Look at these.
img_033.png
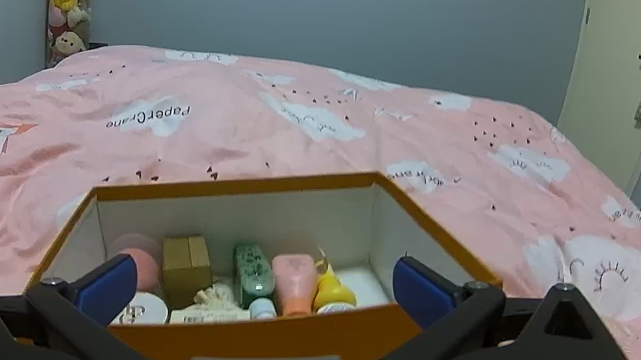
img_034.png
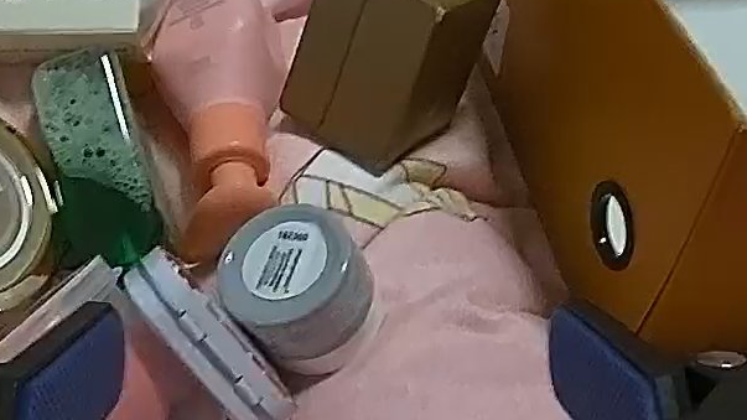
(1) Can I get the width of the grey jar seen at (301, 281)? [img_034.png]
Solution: Around 0.048 m.
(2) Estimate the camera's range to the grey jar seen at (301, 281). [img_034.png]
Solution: Around 0.249 m.
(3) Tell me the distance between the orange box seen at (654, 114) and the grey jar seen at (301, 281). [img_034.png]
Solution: Around 0.106 m.
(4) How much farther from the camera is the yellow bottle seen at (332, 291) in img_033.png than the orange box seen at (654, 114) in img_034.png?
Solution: 0.104 m.
